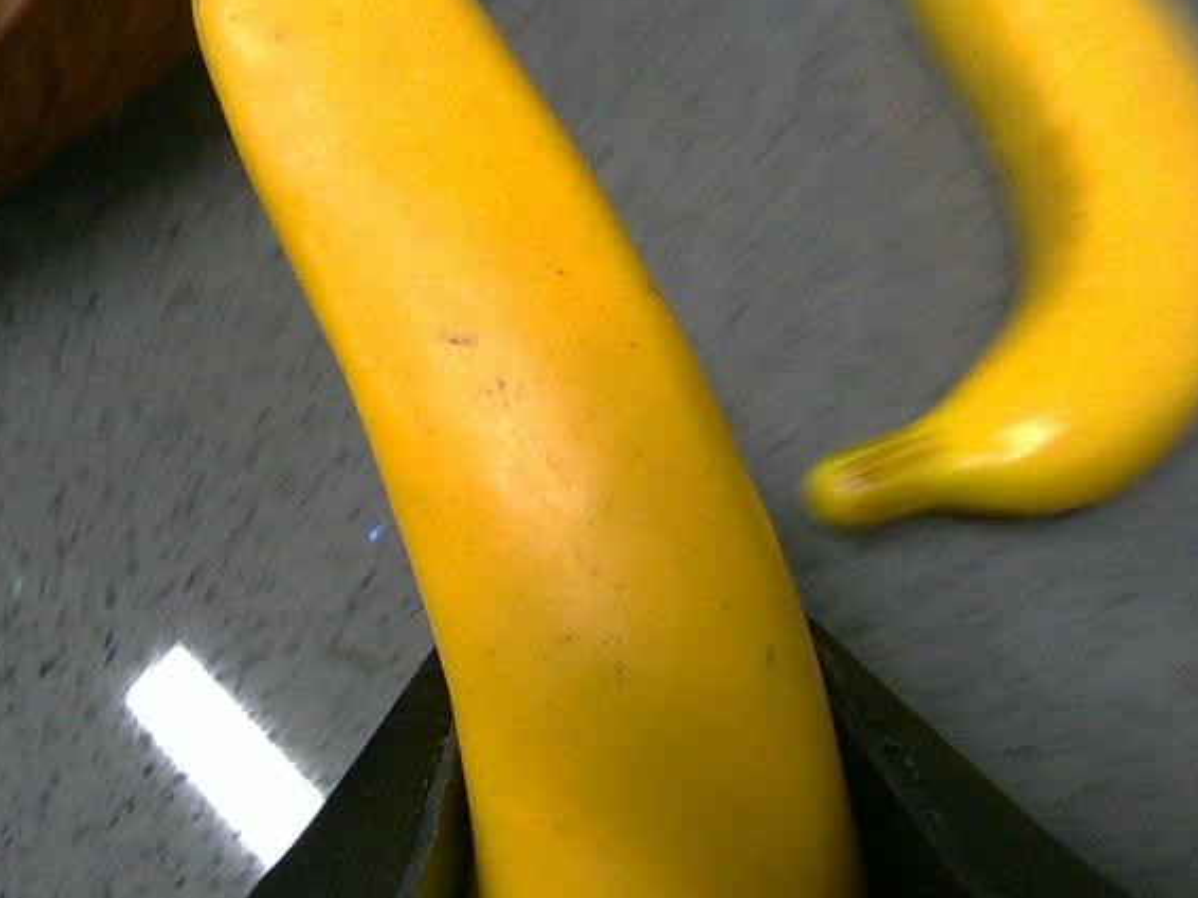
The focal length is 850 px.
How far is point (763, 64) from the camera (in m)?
0.241
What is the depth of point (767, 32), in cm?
24.6
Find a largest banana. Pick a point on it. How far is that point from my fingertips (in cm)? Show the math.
Where the fingertips would meet: at (596, 640), depth: about 10.0 cm
Largest banana: at (659, 799), depth: about 6.5 cm
Forward = object depth - fingertip depth = 6.5 - 10.0 = -3.5 cm
Right of the fingertips: about 0.2 cm
Down from the fingertips: about 0.5 cm
Distance = sqrt(forward^2 + right^2 + down^2) = sqrt((-3.5)^2 + 0.2^2 + 0.5^2) = 3.5 cm
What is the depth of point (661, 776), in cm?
6.5
